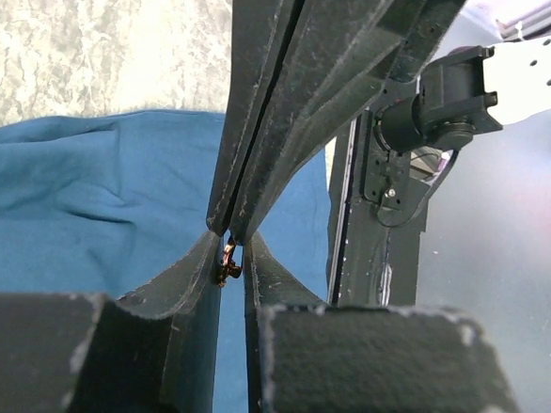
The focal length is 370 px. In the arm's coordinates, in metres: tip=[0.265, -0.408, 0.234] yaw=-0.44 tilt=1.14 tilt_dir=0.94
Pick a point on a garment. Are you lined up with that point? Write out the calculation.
Garment: at (65, 203)
Where the gripper would land if it went straight down: (155, 252)
Error right in the picture ~ -0.078 m
Error up in the picture ~ 0.036 m
Picture right, in the arm's axes = (cos(yaw), sin(yaw)) = (cos(-0.44), sin(-0.44)) = (0.905, -0.426)
Picture up, in the arm's axes = (-sin(yaw), cos(yaw)) = (0.426, 0.905)
Move = error right * picture right + error up * picture up = -0.078 * (0.905, -0.426) + 0.036 * (0.426, 0.905) = (-0.055, 0.066) m
Goal = tip + move = (0.265, -0.408) + (-0.055, 0.066) = (0.210, -0.342) m
Length of the move = sqrt((-0.055)**2 + 0.066**2) = 0.086 m
Lined up (within 0.02 m)? 0.086 >= 0.02, so no
